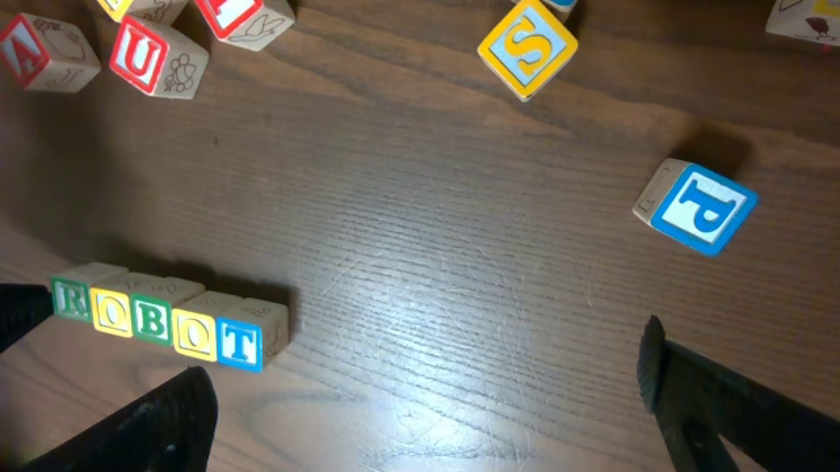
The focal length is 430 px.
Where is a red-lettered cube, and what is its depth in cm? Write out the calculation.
Location: (159, 59)
Edge pixels: (147, 94), (170, 26)
Span in pixels = √((170 - 147)² + (94 - 26)²) = 72 px
Real span ≈ 3.8 cm
Distance = focal length × real span / span in pixels = 430 × 3.8 / 72 = 22.7 cm
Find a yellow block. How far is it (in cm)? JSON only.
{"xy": [112, 306], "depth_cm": 25.9}
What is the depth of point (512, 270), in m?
0.225
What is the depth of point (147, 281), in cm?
27.4
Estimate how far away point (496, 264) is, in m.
0.226
